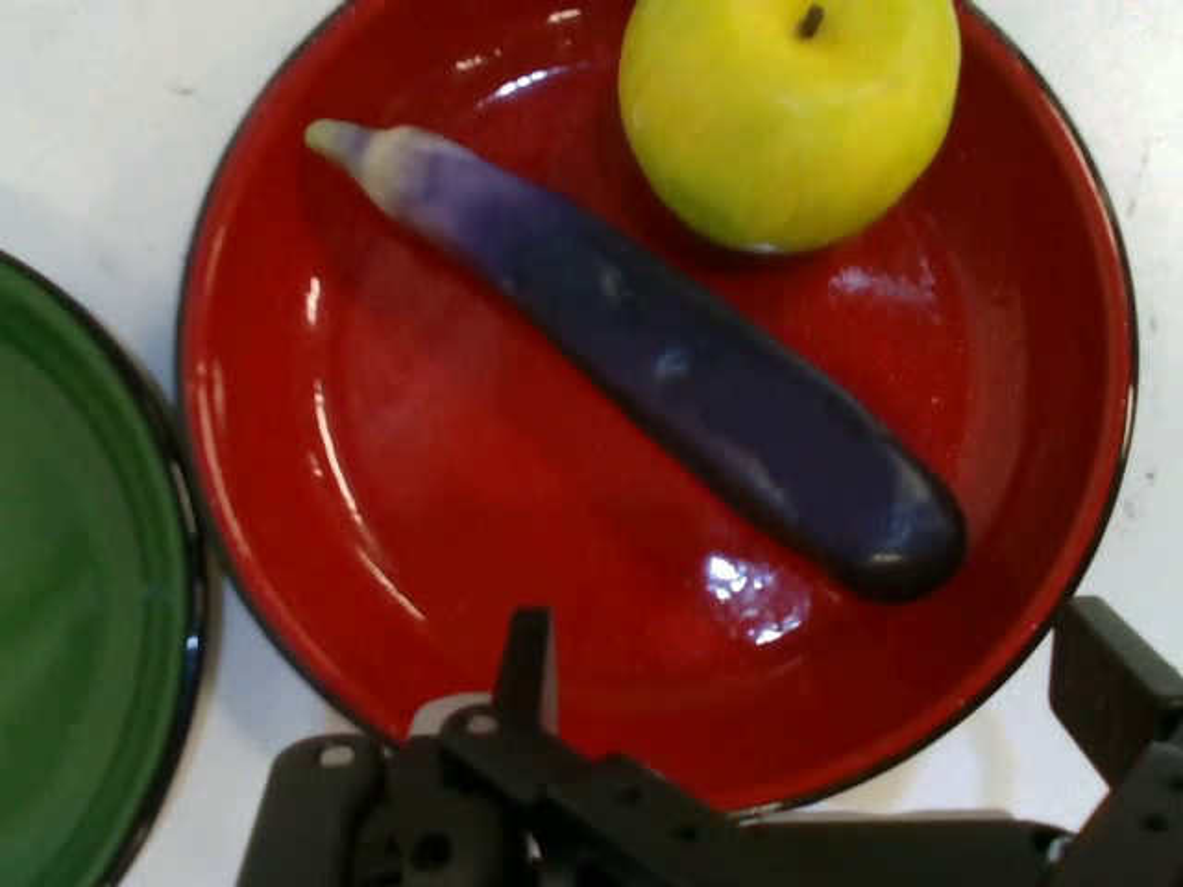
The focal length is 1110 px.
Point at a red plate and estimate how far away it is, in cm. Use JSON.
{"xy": [464, 538], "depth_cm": 31.3}
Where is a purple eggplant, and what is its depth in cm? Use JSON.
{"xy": [684, 370], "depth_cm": 28.4}
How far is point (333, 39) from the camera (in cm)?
29.6
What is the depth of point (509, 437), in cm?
31.7
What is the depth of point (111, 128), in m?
0.337
